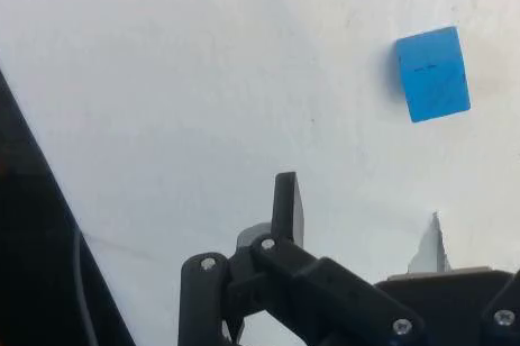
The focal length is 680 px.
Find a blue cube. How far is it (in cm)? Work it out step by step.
Position in the image: (431, 69)
Endpoints: (424, 33), (443, 114)
Size in pixels = sqrt((443 - 424)**2 + (114 - 33)**2) = 83 px
Real size ~ 6.6 cm
Distance = focal length * real size / size in pixels = 680 * 6.6 / 83 = 54.1 cm
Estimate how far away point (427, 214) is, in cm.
69.8
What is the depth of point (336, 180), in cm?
66.9
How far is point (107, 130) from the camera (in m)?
0.633
